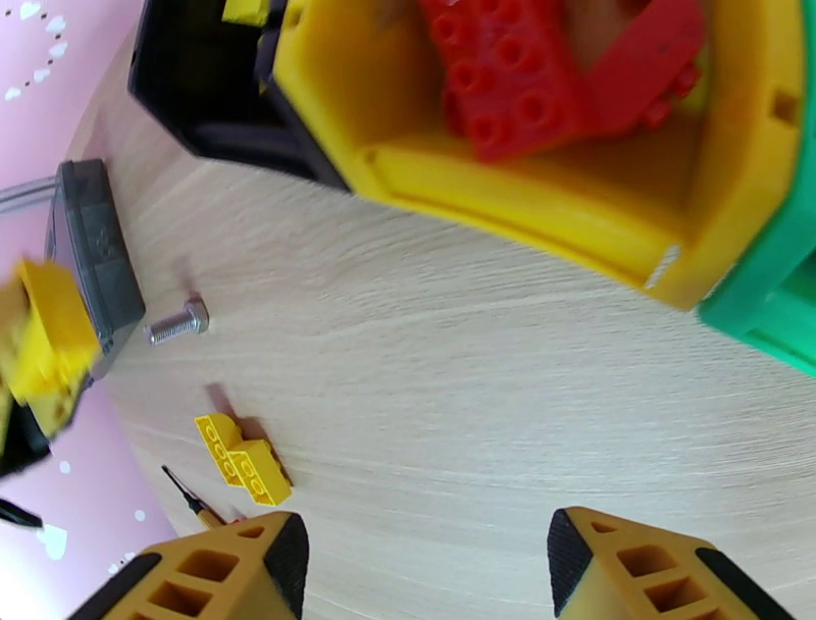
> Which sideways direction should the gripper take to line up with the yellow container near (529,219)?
Right.
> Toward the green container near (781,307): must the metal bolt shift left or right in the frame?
Right.
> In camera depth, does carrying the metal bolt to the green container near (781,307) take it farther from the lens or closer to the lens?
Closer.
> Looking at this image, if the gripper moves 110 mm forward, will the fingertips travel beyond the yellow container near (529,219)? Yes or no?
Yes.
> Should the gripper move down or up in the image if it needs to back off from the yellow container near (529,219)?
Down.
